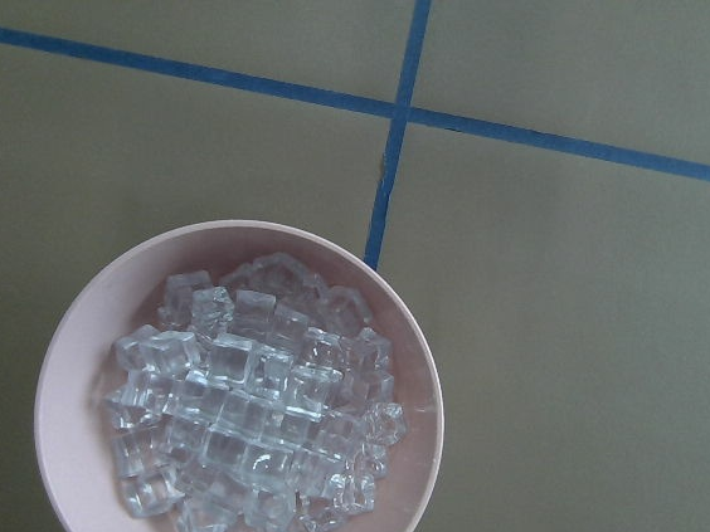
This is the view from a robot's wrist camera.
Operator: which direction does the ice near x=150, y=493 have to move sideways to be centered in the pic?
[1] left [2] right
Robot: [2] right
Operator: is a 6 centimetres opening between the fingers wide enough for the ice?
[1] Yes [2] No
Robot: [1] Yes
